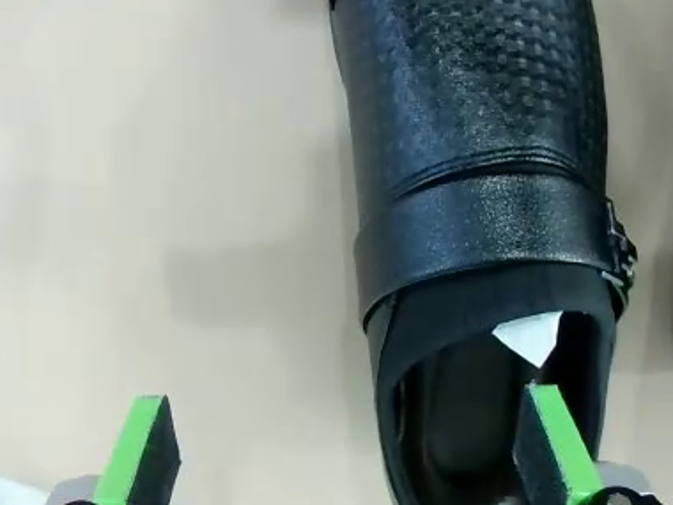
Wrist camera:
In this image, the depth of the point at (x=22, y=146) is roughly 23.3 cm.
Comparing the point at (x=316, y=305) and the point at (x=464, y=190), the smaller distance from the camera belongs to the point at (x=464, y=190).
The camera depth at the point at (x=158, y=300) is 25.2 cm.
The camera depth at the point at (x=624, y=413) is 26.2 cm.
The distance of the point at (x=464, y=190) from the point at (x=158, y=300) is about 14.9 cm.
A string stretched from the point at (x=624, y=413) to the point at (x=316, y=305) would measure 14.6 cm.
